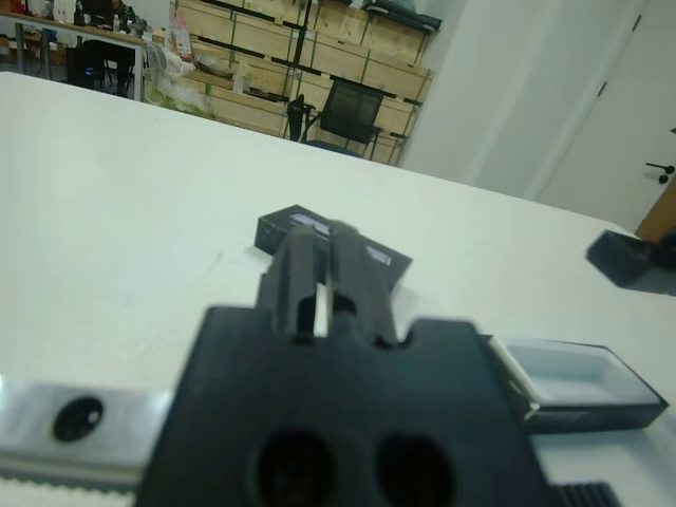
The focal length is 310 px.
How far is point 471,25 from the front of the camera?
206.9 cm

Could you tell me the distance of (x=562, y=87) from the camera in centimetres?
222.2

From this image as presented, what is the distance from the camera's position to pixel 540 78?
219.9 centimetres

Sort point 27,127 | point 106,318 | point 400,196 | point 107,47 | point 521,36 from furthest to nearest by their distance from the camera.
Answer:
point 107,47 → point 521,36 → point 400,196 → point 27,127 → point 106,318

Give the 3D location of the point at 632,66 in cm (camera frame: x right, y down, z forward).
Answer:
(212.6, -128.4, 201.1)

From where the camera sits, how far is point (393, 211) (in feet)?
1.330

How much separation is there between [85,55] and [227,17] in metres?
1.758

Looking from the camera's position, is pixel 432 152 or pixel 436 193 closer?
pixel 436 193

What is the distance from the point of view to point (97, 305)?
15.6 cm

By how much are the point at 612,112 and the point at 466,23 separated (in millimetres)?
1187

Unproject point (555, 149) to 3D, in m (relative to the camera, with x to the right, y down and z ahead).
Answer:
(1.845, -0.824, 2.421)

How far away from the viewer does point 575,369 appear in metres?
0.192

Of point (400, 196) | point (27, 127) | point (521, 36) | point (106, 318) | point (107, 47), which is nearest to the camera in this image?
point (106, 318)

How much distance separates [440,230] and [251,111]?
2314mm

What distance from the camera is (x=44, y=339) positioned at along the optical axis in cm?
13.2

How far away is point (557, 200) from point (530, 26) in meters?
1.238

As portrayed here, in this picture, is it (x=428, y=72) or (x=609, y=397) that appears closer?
(x=609, y=397)

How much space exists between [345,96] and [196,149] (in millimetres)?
2003

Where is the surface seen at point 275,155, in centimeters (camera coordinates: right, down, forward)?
(-7.0, -15.7, 49.4)

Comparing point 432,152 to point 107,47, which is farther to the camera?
point 107,47

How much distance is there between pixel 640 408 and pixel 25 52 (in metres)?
4.540

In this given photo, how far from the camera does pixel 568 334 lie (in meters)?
0.251

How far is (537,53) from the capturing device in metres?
2.129
